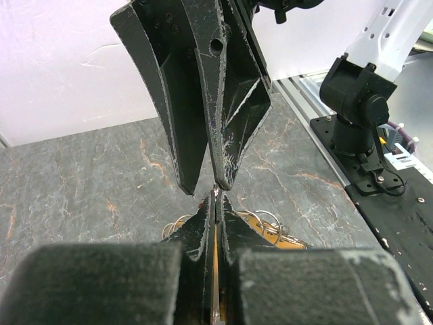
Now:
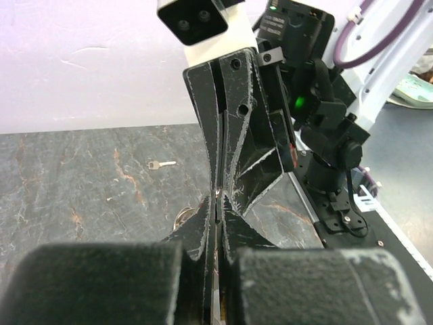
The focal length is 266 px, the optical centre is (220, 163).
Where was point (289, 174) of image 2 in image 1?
[314, 139]
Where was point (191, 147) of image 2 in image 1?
hidden
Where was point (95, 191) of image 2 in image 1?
[125, 181]
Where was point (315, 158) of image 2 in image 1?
[339, 119]
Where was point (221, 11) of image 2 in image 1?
out of view
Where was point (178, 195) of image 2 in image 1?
[203, 175]
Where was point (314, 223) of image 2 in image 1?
[345, 187]
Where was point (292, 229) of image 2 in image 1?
[322, 195]
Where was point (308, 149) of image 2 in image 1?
[333, 113]
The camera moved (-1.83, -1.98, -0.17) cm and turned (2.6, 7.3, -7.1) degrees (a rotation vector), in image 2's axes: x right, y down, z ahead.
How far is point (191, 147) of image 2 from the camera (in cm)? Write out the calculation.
In image 1: hidden, so can't triangulate
Depth ~ 56.3 cm
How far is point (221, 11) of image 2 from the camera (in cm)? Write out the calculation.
In image 1: out of view, so can't triangulate
Depth ~ 18.6 cm
